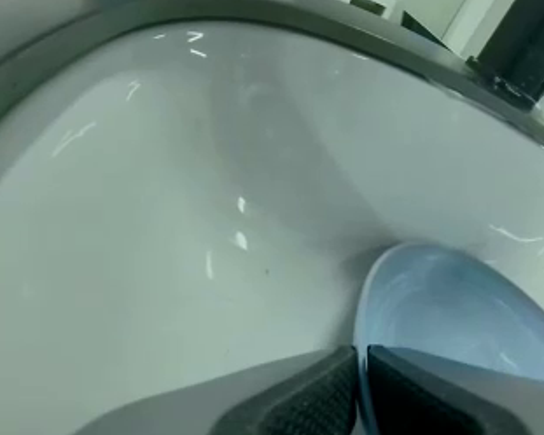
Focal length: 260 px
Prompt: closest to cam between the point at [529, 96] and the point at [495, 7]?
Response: point at [529, 96]

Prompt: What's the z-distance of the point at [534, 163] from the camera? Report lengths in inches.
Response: 5.2

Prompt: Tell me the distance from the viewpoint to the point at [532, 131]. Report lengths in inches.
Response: 4.7

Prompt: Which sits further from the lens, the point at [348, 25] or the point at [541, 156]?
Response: point at [541, 156]

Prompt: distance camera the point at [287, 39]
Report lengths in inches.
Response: 4.5

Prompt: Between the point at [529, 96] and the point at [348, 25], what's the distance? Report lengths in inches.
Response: 5.8

